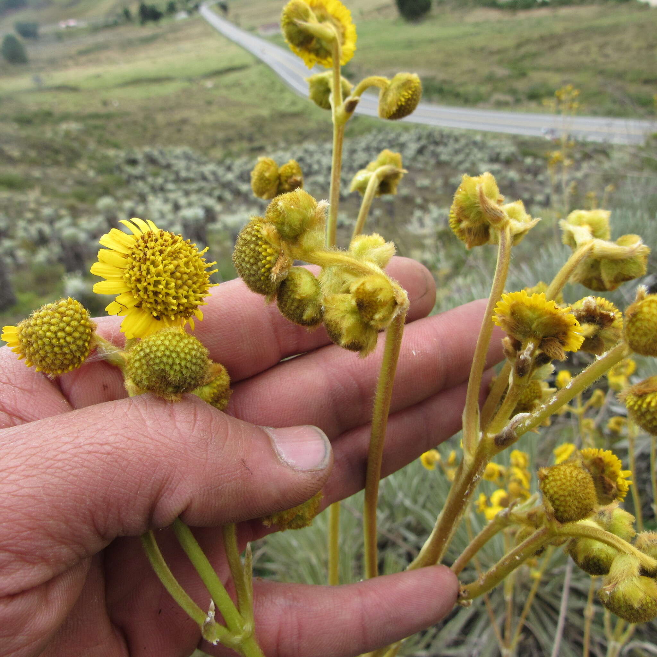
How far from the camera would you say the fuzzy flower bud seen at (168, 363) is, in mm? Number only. 139
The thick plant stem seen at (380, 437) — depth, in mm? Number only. 161
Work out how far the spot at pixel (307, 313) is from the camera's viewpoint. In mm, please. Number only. 141
